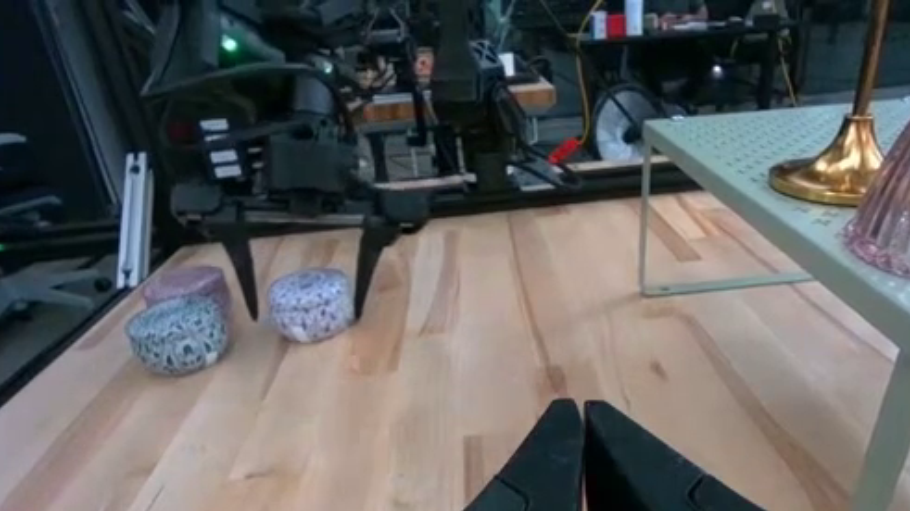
the patterned lilac holder near [312, 315] - width:
5.8 cm
